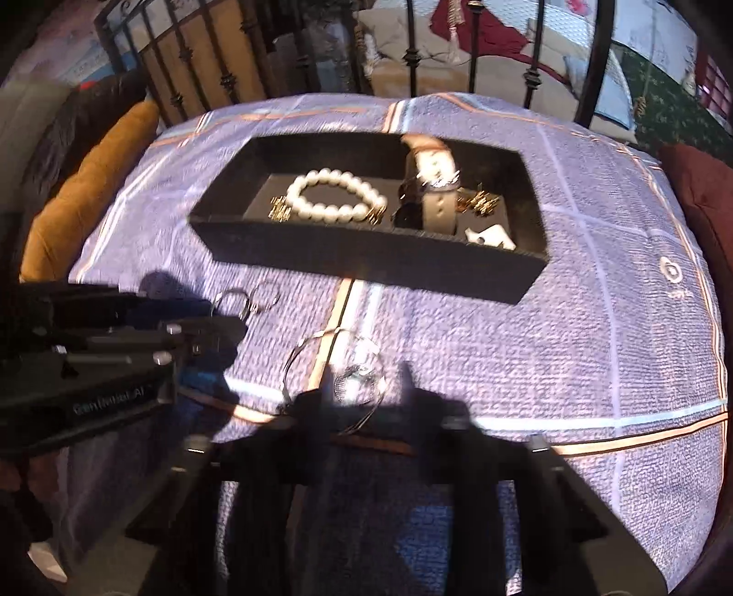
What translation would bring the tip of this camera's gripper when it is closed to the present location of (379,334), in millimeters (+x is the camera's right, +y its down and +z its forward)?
(6, -17, 12)

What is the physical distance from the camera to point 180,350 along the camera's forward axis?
9.2cm

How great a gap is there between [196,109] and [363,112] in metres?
0.676

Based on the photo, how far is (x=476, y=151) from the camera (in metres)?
0.160

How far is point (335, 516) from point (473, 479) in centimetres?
7.4

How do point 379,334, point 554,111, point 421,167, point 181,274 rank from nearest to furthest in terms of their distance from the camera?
point 421,167 < point 379,334 < point 181,274 < point 554,111

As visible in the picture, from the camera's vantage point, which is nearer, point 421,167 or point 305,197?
point 421,167

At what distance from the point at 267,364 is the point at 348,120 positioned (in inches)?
9.52

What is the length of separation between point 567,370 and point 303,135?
0.224 m

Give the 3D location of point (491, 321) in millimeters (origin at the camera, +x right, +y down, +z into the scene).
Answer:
(66, 13, 137)

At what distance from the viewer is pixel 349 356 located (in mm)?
136

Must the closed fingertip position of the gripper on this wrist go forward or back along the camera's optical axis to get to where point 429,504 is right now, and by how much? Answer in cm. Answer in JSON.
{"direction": "back", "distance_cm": 3.6}

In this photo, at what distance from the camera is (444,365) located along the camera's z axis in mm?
128

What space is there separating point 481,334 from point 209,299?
161 millimetres

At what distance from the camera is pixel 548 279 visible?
0.470ft

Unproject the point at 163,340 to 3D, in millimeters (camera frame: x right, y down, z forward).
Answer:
(-73, 16, 82)

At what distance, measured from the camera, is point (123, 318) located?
110mm

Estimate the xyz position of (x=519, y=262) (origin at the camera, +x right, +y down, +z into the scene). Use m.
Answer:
(0.070, -0.015, 0.113)

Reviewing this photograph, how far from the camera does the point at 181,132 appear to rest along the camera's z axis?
1.065 feet

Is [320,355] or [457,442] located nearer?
[457,442]

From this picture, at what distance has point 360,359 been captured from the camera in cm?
13.5

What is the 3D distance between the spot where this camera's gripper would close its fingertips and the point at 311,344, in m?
0.033

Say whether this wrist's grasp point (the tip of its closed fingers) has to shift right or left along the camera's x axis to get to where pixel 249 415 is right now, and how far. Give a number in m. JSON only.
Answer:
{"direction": "left", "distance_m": 0.057}

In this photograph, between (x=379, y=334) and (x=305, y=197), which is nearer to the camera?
(x=379, y=334)

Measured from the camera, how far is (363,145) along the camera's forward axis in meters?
0.178

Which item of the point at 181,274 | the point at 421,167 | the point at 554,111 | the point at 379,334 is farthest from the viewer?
the point at 554,111

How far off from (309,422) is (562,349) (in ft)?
0.424
